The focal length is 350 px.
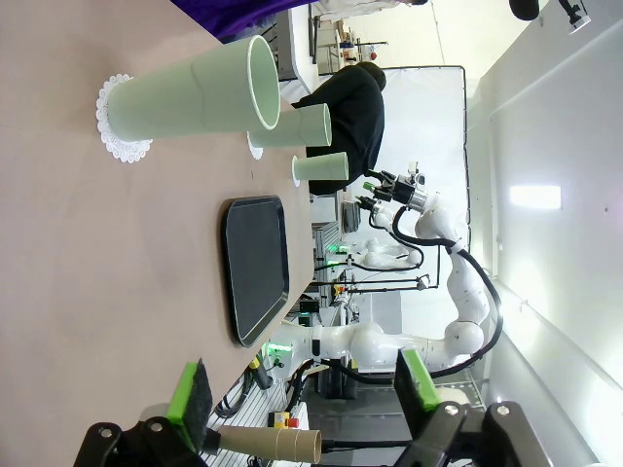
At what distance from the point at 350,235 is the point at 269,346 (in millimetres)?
1843

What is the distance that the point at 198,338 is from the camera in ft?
1.51

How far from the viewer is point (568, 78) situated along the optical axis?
6.269 ft

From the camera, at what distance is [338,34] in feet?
12.10

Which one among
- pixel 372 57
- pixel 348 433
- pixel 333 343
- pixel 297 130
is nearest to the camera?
pixel 297 130

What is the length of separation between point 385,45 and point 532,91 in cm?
254.9

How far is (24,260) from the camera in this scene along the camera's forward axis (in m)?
0.20

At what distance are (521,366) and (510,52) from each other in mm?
3168

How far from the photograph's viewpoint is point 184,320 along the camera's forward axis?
0.43m

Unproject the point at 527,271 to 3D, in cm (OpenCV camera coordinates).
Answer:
(215.5, 31.8, 298.6)

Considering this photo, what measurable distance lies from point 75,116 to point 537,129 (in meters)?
3.34

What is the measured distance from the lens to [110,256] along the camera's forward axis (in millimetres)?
304

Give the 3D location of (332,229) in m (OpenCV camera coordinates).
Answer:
(0.196, -0.079, 2.692)

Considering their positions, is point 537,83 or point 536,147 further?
point 536,147

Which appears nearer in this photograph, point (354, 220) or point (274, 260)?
point (274, 260)

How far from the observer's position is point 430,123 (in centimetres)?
346.0

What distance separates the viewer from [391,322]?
2627mm

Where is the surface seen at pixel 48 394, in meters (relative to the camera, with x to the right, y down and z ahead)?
(-0.204, 0.122, 0.206)

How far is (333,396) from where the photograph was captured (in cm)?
343.2

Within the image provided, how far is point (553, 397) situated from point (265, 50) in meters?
3.23

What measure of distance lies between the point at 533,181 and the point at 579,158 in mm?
790

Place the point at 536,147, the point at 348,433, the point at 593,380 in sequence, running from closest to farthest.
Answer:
the point at 593,380 < the point at 536,147 < the point at 348,433

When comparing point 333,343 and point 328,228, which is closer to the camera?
point 333,343
